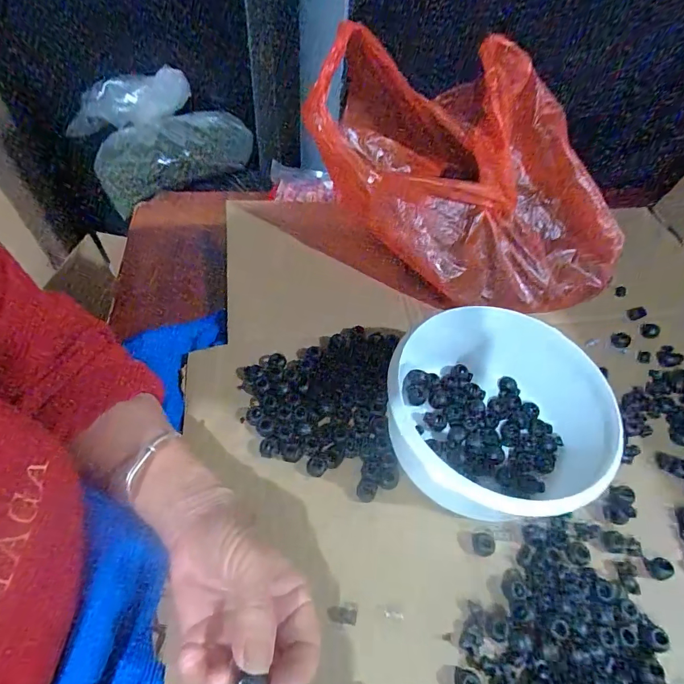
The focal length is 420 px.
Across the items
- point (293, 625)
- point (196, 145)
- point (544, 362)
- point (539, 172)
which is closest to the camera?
point (293, 625)

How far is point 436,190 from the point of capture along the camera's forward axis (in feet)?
1.32

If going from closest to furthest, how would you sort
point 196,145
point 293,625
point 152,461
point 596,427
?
point 293,625, point 152,461, point 596,427, point 196,145

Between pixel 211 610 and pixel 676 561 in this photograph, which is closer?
pixel 211 610

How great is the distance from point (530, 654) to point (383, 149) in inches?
17.50

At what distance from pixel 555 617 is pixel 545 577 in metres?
0.03

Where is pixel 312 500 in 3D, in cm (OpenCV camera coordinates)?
(-2.2, 11.9, 31.5)

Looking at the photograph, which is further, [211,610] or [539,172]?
[539,172]

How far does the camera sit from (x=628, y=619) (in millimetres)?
277

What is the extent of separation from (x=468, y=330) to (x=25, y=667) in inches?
14.96

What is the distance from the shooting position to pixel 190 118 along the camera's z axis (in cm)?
80.1

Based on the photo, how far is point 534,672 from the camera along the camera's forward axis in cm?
25.7

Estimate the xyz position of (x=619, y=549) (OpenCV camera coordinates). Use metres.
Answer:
(0.204, 0.153, 0.309)

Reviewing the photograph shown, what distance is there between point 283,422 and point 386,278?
0.654 feet

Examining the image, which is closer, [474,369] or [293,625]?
[293,625]

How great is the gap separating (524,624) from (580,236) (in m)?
0.35

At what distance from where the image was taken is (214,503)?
274 mm

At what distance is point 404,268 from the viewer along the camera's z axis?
1.449 ft

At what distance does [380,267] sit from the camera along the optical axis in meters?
0.46

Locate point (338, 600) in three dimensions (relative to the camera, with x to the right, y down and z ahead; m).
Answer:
(-0.003, 0.172, 0.278)

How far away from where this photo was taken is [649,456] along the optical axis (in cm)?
35.4

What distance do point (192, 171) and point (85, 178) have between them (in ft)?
0.77

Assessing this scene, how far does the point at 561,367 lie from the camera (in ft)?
1.13
